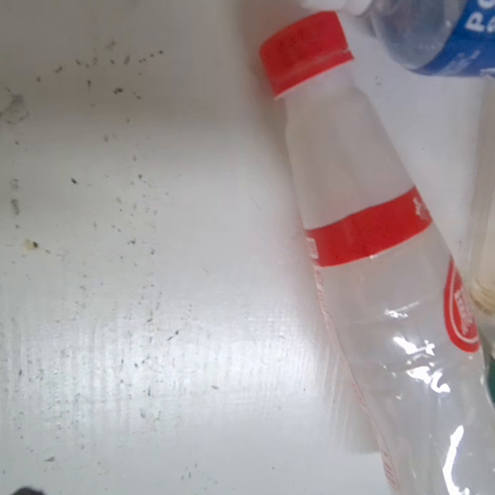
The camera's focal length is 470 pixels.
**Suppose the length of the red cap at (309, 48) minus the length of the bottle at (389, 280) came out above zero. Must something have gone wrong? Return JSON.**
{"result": "yes"}

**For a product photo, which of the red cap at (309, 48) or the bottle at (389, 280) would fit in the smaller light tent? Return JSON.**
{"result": "the red cap"}

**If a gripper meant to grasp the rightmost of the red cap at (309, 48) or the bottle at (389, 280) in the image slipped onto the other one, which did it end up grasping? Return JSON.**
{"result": "the red cap"}

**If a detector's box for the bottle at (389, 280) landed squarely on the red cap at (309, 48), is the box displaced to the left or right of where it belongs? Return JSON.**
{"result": "left"}

